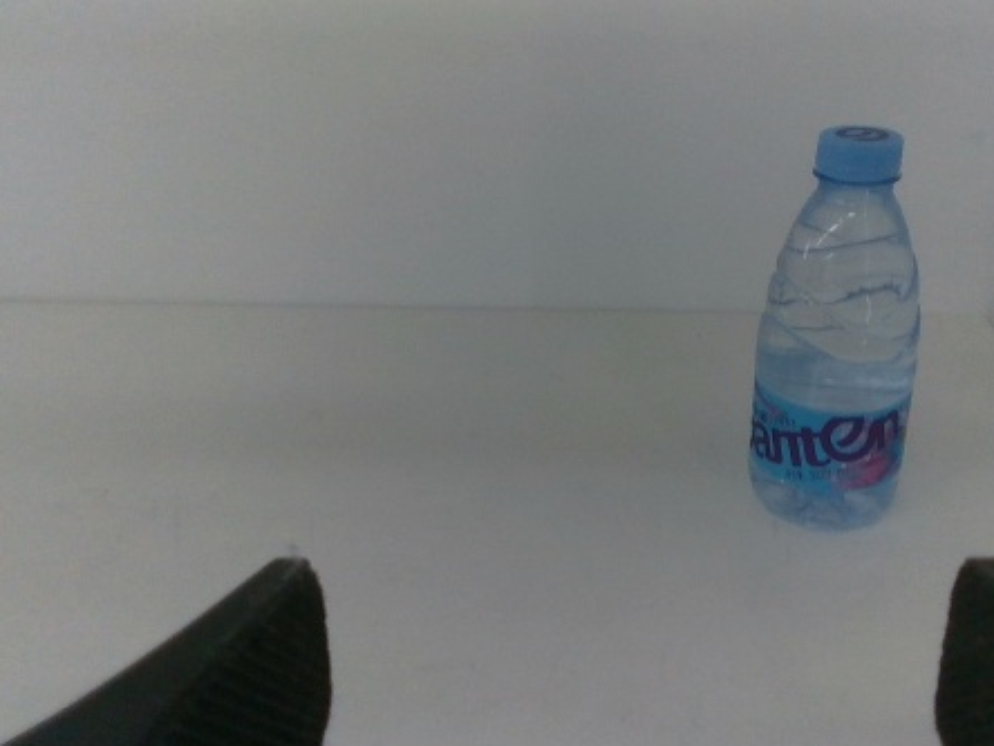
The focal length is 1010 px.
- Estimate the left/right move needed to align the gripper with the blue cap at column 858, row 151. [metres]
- About 0.096m right.
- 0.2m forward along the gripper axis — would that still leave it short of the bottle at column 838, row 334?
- Yes.
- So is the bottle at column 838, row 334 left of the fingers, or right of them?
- From what I can see, right.
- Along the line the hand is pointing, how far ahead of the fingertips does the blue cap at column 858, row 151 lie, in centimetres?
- About 28.4cm along the axis.
